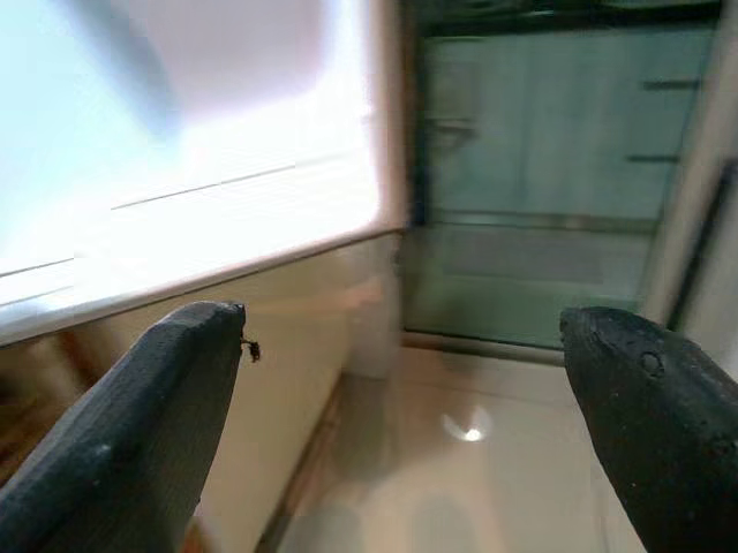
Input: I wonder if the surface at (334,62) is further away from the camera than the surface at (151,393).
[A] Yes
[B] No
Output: [A] Yes
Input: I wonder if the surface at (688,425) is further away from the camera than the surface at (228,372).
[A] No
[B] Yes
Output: [A] No
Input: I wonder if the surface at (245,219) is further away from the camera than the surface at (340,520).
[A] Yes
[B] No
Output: [B] No
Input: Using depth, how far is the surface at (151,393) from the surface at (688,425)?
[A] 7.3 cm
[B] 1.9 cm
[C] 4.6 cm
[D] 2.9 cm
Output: [A] 7.3 cm
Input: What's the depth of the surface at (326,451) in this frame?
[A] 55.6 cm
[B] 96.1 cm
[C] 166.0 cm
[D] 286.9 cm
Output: [B] 96.1 cm
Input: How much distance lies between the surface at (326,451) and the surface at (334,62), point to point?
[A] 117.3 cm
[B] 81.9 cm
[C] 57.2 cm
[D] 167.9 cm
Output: [B] 81.9 cm
